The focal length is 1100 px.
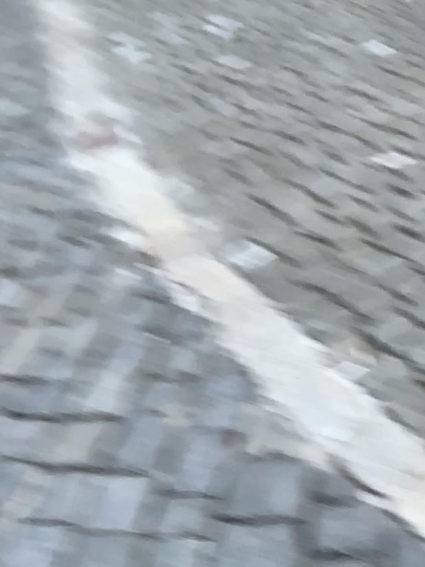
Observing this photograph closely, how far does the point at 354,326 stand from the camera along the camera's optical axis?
2.47m

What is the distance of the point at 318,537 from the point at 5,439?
2.39 feet

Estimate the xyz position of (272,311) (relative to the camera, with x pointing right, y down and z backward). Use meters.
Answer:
(0.14, 0.06, -2.59)

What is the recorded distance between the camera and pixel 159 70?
414 cm

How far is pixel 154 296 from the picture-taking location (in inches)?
109

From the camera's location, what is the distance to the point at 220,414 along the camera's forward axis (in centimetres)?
230

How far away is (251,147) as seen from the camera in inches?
136

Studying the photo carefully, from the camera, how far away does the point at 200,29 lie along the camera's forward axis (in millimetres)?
4345

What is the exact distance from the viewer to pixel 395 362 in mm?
2338

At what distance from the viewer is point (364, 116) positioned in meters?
3.47

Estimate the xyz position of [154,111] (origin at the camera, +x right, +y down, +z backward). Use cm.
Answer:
(-21, -60, -385)

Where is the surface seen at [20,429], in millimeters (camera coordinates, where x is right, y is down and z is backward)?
(-391, 294, -2371)

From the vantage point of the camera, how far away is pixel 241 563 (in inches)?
76.1
